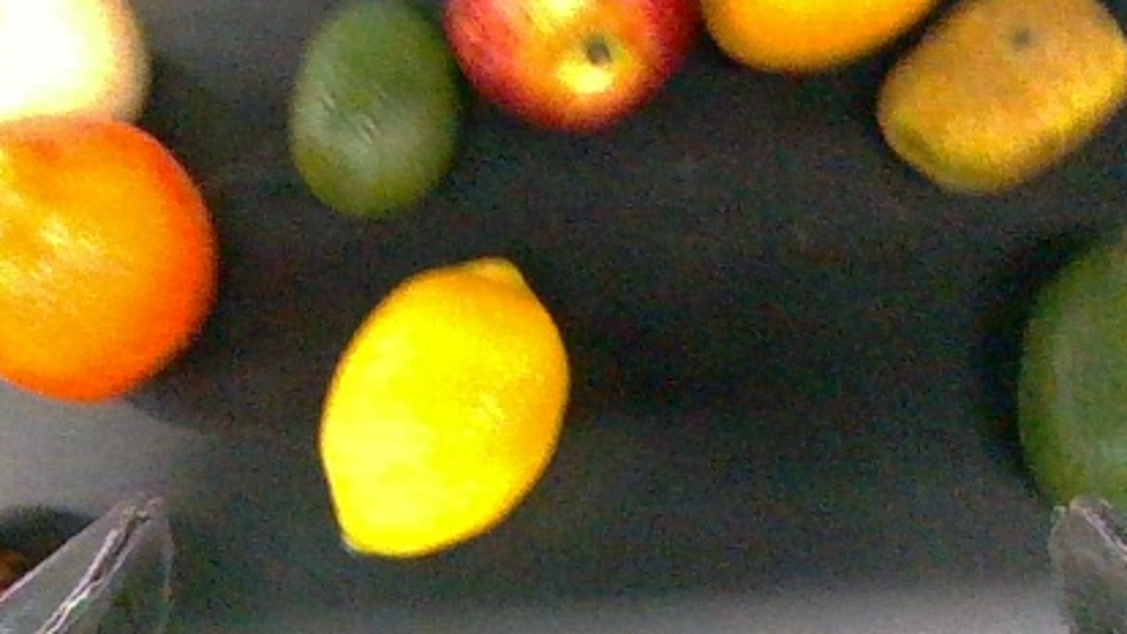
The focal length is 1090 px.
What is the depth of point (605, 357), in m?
0.35
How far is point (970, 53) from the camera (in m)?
0.32
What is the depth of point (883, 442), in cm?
32.6
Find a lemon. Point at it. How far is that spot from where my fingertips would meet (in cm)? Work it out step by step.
Where the fingertips would meet: at (600, 539), depth ≈ 10.0 cm
Lemon: at (445, 404), depth ≈ 29.9 cm
Forward = object depth - fingertip depth = 29.9 - 10.0 = 19.9 cm
Right of the fingertips ≈ -2.7 cm
Down from the fingertips ≈ 0.7 cm
Straight-line distance = √(forward² + right² + down²) = √(19.9² + (-2.7)² + 0.7²) = 20.1 cm
